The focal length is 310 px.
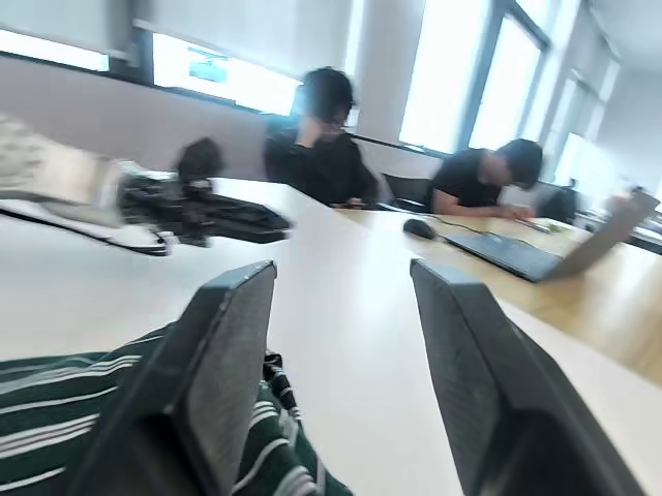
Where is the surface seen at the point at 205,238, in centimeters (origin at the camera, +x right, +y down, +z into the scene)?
(-15.0, -2.6, 36.0)

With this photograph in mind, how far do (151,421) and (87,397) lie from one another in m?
0.200

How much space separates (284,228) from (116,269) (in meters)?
0.193

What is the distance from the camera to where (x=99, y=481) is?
0.044 meters

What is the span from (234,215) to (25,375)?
0.713 ft

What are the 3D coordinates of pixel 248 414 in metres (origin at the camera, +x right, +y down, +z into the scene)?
(-0.022, 0.039, 0.079)

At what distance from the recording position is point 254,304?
3.32 inches

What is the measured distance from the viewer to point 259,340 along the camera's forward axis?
0.088 m

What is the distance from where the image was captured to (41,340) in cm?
24.7

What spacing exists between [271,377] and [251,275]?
197 mm

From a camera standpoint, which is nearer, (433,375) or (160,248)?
(433,375)

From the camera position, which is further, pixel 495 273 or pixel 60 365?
pixel 495 273

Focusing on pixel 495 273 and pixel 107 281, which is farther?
pixel 495 273

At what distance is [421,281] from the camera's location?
94 mm

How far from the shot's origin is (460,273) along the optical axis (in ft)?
0.267

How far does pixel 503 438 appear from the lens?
0.056 metres

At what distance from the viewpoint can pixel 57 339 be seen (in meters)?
0.252

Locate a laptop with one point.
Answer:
(517, 254)
